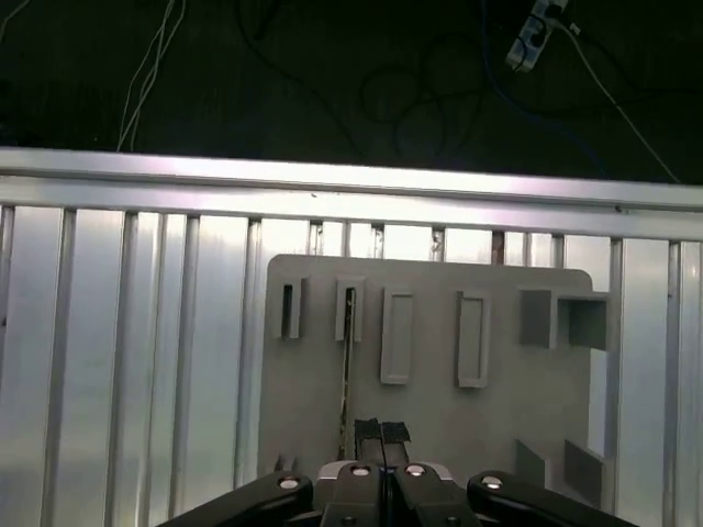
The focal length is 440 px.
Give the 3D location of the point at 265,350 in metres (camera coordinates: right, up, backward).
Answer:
(-0.053, -0.050, -0.272)

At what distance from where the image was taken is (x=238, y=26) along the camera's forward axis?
1.132 meters

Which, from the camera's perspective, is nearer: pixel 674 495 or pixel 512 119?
pixel 674 495

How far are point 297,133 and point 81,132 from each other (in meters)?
0.558

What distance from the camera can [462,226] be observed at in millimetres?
285

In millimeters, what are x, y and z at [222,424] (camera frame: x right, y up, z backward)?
(-81, -99, -277)

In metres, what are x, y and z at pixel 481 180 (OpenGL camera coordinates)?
(0.087, 0.059, -0.286)

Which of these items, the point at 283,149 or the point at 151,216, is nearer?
the point at 151,216

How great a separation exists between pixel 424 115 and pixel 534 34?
35.6cm

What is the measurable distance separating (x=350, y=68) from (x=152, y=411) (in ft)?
3.477

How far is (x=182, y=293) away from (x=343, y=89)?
3.213 ft

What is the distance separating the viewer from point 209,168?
28.1 cm

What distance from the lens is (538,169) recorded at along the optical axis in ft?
3.702

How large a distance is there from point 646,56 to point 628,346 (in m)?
1.226

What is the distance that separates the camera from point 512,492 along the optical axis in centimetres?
10.7

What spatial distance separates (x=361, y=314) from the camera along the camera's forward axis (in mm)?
252

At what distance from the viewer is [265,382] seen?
0.270 m

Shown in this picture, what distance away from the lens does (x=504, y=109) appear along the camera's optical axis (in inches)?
44.59

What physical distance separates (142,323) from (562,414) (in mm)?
274

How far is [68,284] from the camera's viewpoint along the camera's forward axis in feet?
0.920
